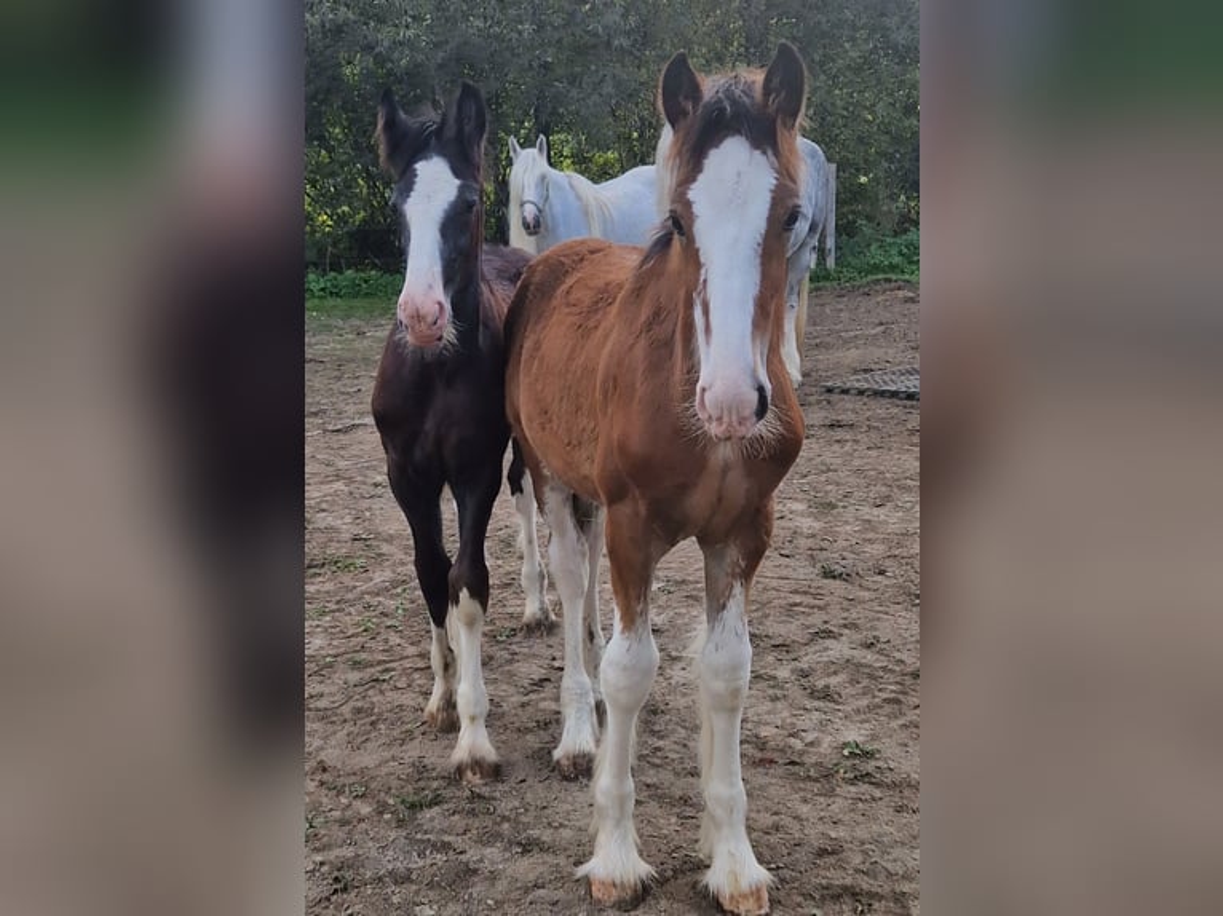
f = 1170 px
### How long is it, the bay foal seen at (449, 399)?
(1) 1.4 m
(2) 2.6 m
(1)

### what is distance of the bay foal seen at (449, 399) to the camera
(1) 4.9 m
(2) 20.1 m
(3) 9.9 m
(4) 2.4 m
(4)

